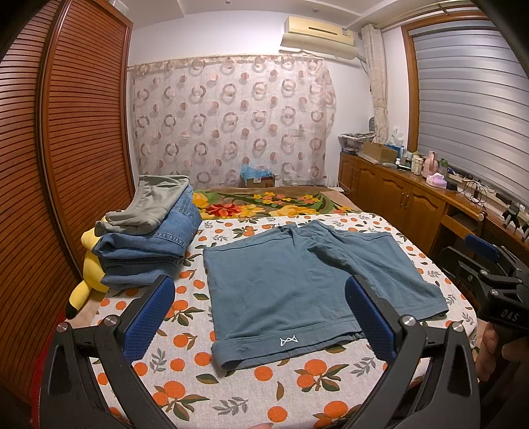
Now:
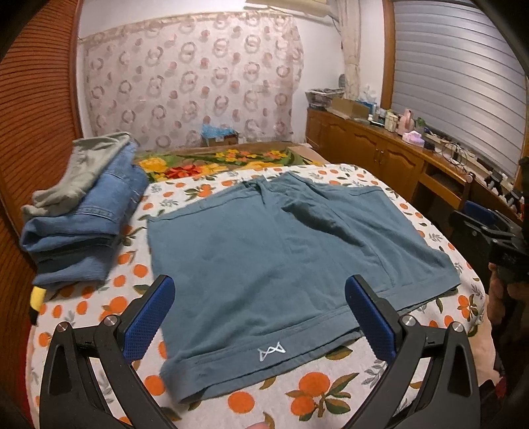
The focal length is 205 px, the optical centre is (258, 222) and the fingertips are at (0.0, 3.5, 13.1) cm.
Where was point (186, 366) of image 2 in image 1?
[231, 343]
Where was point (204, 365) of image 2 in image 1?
[243, 345]
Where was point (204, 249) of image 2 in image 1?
[248, 274]
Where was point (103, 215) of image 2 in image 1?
[175, 241]
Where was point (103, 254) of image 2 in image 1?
[169, 269]
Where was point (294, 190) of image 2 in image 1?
[318, 235]
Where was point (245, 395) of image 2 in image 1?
[267, 369]
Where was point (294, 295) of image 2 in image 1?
[309, 308]
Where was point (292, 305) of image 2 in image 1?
[307, 314]
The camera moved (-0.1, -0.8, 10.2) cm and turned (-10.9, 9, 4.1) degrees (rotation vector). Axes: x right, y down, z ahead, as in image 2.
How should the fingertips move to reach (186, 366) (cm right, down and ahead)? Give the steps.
In image 1: (231, 343)
Lens distortion: too large to triangulate
Depth ≈ 12.6 cm
Right of the camera ≈ -5.8 cm
Down from the camera ≈ 11.5 cm
Offset = (right, down, depth) − fingertips = (-5.8, 11.5, 12.6) − (0.0, 3.5, 13.1) = (-5.8, 8.0, -0.5) cm
If I closed now, would that point be between the fingertips? no
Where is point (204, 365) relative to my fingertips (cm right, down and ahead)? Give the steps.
In image 1: (243, 345)
Lens distortion: too large to triangulate
Depth ≈ 13.0 cm
Right of the camera ≈ -4.3 cm
Down from the camera ≈ 11.5 cm
Offset = (right, down, depth) − fingertips = (-4.3, 11.5, 13.0) − (0.0, 3.5, 13.1) = (-4.3, 8.0, -0.1) cm
If I closed now, would that point be between the fingertips? no
